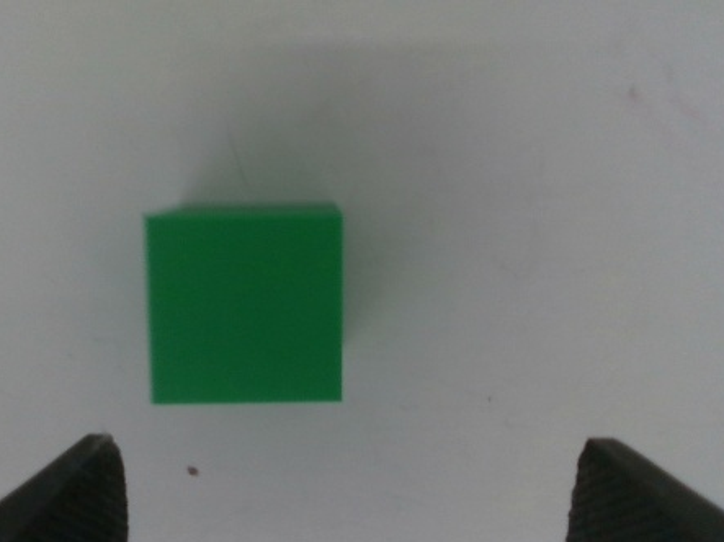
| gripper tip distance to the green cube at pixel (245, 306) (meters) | 0.09 |
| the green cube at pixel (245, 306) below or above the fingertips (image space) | above |
